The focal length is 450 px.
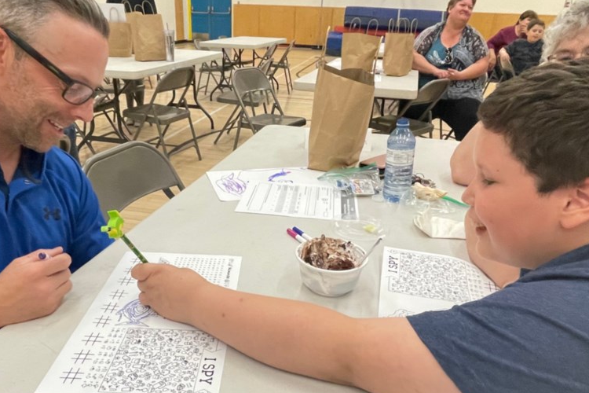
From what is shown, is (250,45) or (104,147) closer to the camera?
(104,147)

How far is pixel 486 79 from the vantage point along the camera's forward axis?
13.9 feet

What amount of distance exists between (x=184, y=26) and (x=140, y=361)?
1369cm

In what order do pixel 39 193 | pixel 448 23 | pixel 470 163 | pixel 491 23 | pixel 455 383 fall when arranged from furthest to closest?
pixel 491 23, pixel 448 23, pixel 470 163, pixel 39 193, pixel 455 383

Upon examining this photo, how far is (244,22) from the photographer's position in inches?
505

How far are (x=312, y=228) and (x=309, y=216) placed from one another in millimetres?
73

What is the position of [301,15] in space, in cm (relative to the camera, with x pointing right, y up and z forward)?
(17, 493, 1241)

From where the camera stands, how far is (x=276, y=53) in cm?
1172

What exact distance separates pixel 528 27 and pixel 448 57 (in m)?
2.16

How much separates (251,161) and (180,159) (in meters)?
2.51

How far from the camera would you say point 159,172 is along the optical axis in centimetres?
159

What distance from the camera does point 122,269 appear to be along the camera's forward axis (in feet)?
3.06

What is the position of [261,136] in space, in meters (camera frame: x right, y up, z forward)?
(-0.15, 0.27, 2.00)

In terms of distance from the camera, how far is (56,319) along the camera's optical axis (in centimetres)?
76

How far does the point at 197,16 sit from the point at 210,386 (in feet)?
45.9

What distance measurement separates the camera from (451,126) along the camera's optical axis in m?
3.81

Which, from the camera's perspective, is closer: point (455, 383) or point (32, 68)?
point (455, 383)

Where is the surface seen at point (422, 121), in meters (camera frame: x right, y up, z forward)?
(1.03, 0.60, 3.68)

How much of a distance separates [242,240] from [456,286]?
1.60 ft

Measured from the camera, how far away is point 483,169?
0.71 metres

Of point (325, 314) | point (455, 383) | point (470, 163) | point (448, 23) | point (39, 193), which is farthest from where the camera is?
point (448, 23)

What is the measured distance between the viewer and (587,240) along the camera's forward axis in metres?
0.64

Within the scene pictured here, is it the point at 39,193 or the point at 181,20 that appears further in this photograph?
the point at 181,20
